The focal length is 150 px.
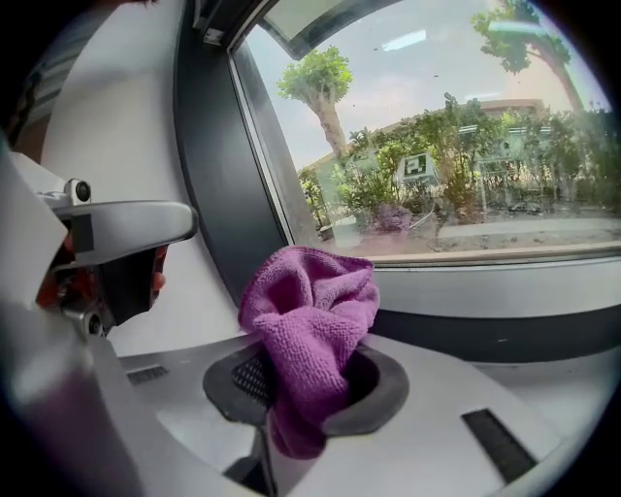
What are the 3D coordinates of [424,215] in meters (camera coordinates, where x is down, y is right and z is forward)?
(-0.043, 0.131, 0.141)

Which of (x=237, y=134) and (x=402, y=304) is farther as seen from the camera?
(x=237, y=134)

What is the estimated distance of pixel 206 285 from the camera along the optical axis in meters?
0.189

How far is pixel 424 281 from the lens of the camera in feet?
0.387

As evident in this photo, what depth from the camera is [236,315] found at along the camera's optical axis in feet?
0.710

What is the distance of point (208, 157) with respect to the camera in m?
0.157

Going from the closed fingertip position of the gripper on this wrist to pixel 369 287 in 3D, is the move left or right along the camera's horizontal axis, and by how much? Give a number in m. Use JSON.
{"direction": "right", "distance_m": 0.050}

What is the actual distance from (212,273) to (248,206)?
115 mm

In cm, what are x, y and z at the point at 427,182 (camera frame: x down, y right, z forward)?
(-7.7, 12.9, 12.7)

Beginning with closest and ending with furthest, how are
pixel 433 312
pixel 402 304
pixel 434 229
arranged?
pixel 433 312 → pixel 402 304 → pixel 434 229

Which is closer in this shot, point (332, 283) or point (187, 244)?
point (332, 283)

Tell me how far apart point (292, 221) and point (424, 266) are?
21.1 centimetres

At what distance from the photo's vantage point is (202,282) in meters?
0.185

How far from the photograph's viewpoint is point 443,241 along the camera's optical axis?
132 mm

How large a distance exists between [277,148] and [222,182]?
11.6 cm

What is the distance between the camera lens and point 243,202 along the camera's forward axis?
0.642ft

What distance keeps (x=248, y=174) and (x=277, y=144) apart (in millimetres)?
78

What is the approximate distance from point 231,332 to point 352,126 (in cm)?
34.7

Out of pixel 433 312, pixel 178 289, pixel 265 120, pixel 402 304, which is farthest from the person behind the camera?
pixel 265 120

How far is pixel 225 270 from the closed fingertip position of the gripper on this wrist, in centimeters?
12.6

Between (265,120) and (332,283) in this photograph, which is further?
(265,120)

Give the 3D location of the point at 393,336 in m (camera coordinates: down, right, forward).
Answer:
(0.074, 0.073, 0.108)

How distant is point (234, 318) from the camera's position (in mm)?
213

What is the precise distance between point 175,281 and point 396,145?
33.0 cm

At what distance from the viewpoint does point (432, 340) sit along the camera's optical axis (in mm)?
85

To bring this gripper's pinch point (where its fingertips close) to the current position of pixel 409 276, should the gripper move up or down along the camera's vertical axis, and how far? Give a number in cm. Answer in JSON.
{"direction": "up", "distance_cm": 2.7}

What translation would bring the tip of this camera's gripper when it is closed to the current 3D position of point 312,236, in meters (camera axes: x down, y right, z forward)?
(-0.080, 0.012, 0.148)
